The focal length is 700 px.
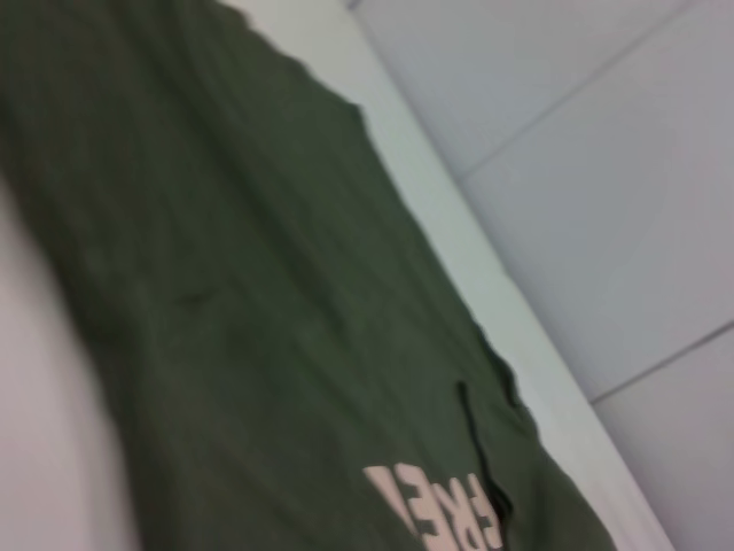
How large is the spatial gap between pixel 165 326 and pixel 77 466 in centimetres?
8.0

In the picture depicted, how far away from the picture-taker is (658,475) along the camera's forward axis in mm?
891

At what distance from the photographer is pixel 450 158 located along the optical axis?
1.12 m

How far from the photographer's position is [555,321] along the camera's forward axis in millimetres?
988

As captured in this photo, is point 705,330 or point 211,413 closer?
point 211,413

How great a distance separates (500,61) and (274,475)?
0.95 m

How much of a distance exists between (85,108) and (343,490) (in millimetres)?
227

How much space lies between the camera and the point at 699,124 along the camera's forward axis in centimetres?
93.6

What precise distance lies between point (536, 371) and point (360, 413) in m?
0.44

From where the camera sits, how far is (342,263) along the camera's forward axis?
1.633 feet

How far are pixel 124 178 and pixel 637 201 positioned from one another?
0.79 meters

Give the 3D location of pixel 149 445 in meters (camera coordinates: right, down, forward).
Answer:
(-0.071, 0.056, 0.237)

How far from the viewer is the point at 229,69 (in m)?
0.56

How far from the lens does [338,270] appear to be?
48.6 centimetres

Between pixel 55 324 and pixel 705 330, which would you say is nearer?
pixel 55 324

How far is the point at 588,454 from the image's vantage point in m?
0.75

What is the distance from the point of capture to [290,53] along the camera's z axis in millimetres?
748

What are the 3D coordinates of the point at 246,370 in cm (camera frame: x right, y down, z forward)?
(-5.2, 4.1, 32.1)

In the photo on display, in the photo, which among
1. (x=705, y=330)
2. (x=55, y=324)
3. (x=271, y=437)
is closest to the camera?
(x=55, y=324)

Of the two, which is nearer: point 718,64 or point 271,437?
point 271,437

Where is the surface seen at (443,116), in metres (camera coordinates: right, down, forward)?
(0.136, -0.267, 1.138)

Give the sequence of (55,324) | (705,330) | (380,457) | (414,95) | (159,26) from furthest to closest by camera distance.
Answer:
1. (414,95)
2. (705,330)
3. (159,26)
4. (380,457)
5. (55,324)

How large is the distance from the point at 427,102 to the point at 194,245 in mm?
870
